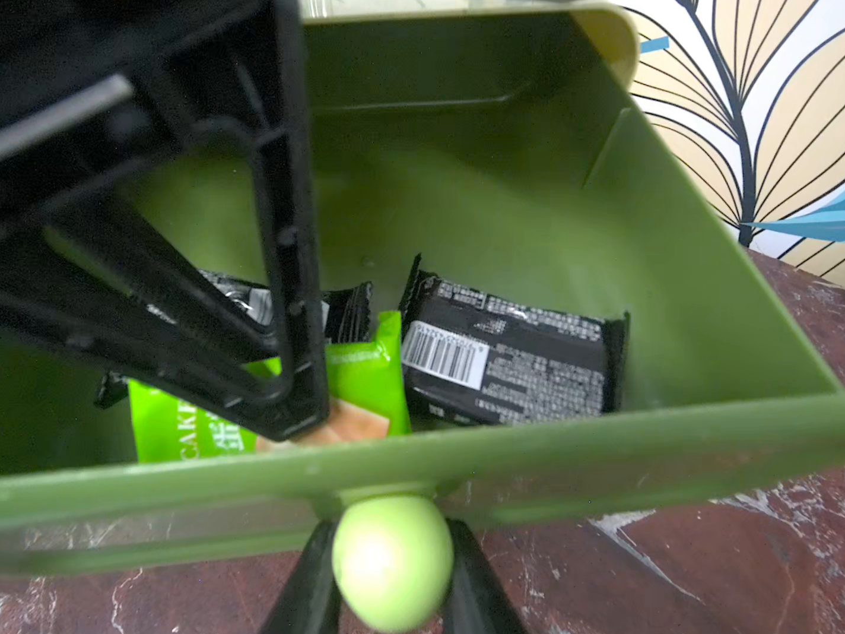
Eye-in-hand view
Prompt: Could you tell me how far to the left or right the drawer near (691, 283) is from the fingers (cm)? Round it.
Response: Right: 9 centimetres

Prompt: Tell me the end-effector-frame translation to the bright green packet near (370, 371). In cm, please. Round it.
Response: Left: 1 centimetre, up: 3 centimetres, forward: 2 centimetres

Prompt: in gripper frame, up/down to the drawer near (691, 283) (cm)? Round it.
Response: Up: 4 centimetres

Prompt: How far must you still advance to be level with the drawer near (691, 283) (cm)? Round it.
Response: 5 centimetres

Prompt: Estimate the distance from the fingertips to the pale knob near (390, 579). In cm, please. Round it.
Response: 3 centimetres

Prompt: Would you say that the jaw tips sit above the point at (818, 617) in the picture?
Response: Yes

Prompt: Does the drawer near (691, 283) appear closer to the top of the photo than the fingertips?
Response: Yes

